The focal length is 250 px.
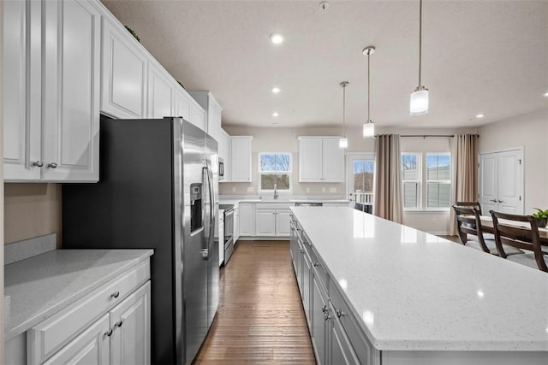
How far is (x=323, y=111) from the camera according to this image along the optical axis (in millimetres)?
4754

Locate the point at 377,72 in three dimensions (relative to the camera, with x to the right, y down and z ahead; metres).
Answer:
(1.24, -1.32, 3.03)

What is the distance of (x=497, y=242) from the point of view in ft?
8.13

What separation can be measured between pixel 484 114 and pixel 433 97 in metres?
1.84

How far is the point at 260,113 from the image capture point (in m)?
4.85

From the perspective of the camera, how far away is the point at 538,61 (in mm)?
2766

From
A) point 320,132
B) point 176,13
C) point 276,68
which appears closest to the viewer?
point 176,13

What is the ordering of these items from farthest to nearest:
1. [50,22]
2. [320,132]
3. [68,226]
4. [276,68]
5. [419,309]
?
[320,132]
[276,68]
[68,226]
[50,22]
[419,309]

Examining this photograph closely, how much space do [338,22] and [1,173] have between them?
228 cm

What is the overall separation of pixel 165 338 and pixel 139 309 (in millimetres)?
293

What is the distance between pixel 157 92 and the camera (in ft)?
7.43

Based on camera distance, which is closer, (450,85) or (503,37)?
(503,37)

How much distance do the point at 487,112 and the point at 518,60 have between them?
95.3 inches

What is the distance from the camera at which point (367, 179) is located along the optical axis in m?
6.19

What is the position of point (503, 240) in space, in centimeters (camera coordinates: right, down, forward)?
(217, 55, 240)

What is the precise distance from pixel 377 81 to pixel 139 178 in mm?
3072

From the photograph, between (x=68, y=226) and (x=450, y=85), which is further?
(x=450, y=85)

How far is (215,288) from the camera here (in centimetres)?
238

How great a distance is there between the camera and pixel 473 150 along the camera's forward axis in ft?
19.5

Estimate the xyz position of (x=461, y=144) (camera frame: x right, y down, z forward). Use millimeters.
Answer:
(4427, -887, 5957)

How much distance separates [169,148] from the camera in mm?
1608

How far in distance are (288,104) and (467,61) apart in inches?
95.4

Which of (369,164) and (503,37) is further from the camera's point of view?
(369,164)
